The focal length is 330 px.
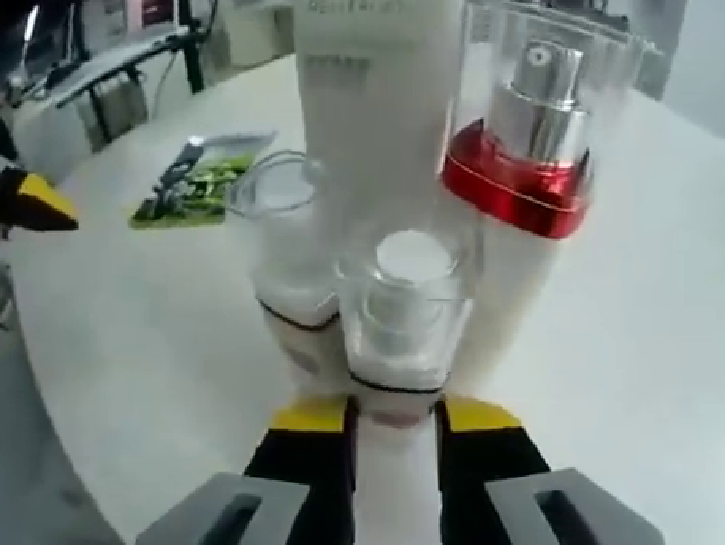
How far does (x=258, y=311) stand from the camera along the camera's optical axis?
7.99 inches

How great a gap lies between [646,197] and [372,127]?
0.369m

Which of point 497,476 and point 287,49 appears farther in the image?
point 287,49

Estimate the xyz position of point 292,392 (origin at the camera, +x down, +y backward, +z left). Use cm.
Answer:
(6.3, -16.8, 3.8)

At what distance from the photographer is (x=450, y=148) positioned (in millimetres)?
78

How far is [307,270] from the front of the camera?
0.088m

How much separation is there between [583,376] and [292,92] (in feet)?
1.685

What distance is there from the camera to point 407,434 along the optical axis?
150 millimetres

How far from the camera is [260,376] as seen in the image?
17.4cm

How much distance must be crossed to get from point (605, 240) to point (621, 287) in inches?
2.10

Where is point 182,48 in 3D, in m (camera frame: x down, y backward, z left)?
(-0.470, -0.530, 0.407)

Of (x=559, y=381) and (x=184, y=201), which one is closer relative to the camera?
(x=559, y=381)

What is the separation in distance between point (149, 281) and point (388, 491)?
0.711 feet

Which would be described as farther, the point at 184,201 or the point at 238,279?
the point at 184,201

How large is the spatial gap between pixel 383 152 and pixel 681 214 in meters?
0.395

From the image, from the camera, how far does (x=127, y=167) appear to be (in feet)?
1.138

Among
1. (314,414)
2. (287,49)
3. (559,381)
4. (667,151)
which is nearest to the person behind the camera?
(314,414)

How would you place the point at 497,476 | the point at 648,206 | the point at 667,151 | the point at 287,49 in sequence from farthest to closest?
the point at 287,49, the point at 667,151, the point at 648,206, the point at 497,476

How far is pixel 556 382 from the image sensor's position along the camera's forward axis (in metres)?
0.160

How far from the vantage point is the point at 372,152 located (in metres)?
0.093

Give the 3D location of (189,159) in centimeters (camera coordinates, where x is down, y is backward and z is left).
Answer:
(-12.5, -33.4, 20.2)

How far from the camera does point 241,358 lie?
0.595 feet

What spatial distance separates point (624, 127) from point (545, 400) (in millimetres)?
532
